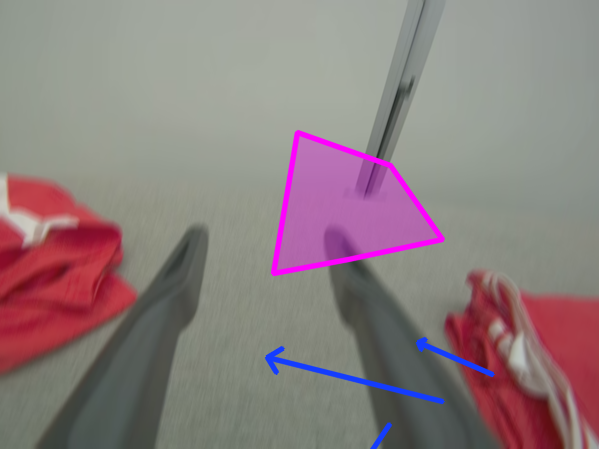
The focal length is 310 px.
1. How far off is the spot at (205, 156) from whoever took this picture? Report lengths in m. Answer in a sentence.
Relative to the camera, the spot at (205, 156) sits at a depth of 0.693 m.
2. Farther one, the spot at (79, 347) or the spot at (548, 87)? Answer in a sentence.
Comparing the spot at (79, 347) with the spot at (548, 87), the object at greater depth is the spot at (548, 87).
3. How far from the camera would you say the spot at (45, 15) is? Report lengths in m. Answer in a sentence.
Looking through the camera, the spot at (45, 15) is about 0.507 m away.
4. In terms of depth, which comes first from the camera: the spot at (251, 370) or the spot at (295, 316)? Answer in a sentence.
Comparing the spot at (251, 370) with the spot at (295, 316), the nearer to the camera is the spot at (251, 370).
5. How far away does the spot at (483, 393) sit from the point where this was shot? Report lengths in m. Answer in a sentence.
The camera sees the spot at (483, 393) at a depth of 0.208 m.
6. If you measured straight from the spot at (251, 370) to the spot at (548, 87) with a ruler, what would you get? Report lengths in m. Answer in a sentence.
The spot at (251, 370) and the spot at (548, 87) sit about 0.827 m from each other.
